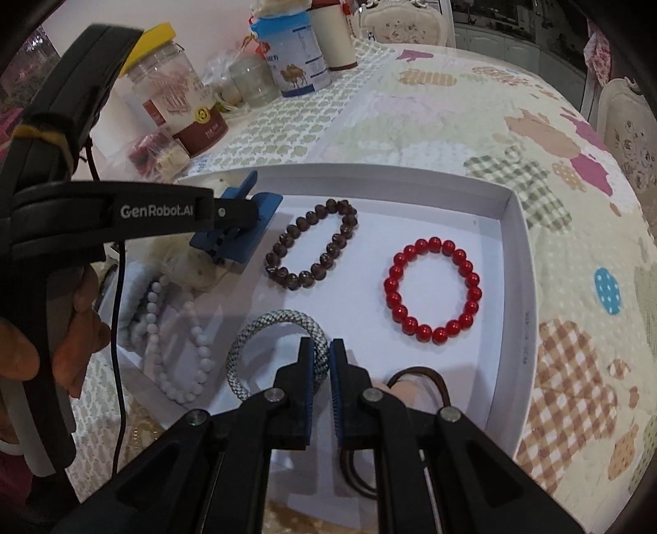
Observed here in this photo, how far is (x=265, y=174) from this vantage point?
0.683 ft

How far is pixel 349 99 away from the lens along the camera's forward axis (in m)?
0.301

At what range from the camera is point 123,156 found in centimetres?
26.5

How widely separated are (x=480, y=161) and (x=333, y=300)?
195mm

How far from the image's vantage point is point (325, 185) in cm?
19.5

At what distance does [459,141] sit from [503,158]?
51 millimetres

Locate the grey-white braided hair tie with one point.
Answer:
[250, 349]

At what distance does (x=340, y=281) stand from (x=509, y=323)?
111mm

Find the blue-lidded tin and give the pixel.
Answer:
(297, 61)

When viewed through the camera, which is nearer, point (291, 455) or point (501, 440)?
point (501, 440)

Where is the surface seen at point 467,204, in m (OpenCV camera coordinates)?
(0.110, -0.056, 0.154)

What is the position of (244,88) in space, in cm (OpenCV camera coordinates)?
(-14.1, -37.7, 37.0)

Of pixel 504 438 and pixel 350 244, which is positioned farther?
pixel 350 244

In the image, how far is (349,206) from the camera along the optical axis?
17.8 cm

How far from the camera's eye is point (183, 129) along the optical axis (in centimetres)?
31.1

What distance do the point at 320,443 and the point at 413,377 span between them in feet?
0.207

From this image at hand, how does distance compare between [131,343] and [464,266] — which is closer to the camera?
[464,266]

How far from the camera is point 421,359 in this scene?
0.126 metres

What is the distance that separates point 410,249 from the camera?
15.1cm
